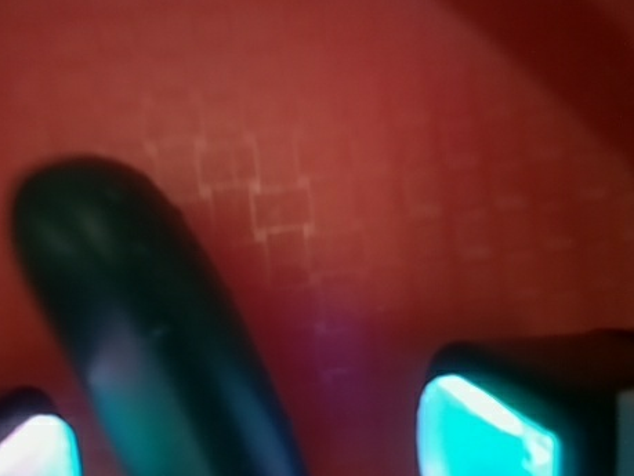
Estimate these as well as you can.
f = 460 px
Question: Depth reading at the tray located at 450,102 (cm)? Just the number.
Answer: 9.2

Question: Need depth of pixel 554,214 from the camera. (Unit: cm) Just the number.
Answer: 9.6

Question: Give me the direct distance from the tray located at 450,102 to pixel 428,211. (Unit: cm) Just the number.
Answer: 2.2

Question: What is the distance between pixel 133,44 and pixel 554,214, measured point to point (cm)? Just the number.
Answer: 8.9

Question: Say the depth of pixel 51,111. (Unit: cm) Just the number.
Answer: 7.8

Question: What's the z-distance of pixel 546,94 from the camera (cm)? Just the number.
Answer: 9.5

